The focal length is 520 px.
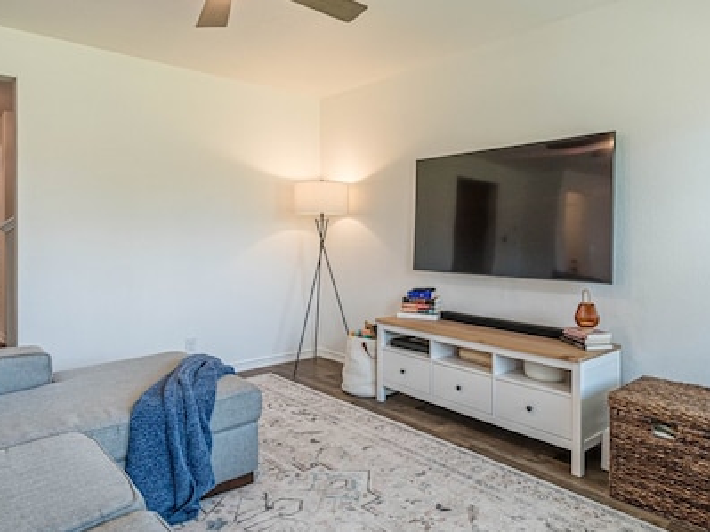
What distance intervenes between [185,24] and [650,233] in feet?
9.79

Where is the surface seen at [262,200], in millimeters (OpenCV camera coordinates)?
(-804, -590, 4576)

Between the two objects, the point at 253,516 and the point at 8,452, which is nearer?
the point at 8,452

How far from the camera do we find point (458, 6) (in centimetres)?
282

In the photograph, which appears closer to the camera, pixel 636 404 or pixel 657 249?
pixel 636 404

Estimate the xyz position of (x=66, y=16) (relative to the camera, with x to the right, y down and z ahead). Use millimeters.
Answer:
(-1734, -1513, 3150)

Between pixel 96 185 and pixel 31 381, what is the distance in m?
1.71

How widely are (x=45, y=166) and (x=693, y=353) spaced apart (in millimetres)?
4056

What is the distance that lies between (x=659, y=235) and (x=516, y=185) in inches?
33.4

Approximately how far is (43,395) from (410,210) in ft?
8.65

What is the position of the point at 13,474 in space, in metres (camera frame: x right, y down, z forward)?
(-1.02, 0.62, 1.65)

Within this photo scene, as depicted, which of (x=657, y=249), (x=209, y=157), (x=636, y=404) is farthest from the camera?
(x=209, y=157)

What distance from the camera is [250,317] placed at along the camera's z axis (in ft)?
15.0

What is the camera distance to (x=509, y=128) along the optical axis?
328 centimetres

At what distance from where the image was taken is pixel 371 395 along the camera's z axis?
12.2 feet

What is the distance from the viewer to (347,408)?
3464mm

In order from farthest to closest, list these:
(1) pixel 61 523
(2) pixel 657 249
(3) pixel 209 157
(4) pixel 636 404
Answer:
(3) pixel 209 157 > (2) pixel 657 249 > (4) pixel 636 404 > (1) pixel 61 523

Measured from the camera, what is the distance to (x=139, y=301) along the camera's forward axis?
13.1 feet

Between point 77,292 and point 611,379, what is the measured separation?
347cm

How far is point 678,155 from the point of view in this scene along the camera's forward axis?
2.50m

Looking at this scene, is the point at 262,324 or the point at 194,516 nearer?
the point at 194,516

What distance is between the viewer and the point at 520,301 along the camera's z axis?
3.26m

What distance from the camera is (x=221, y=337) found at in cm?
441
